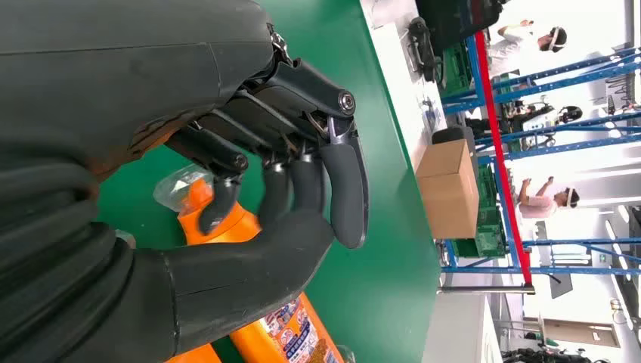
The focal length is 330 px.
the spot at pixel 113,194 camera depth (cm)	22.7
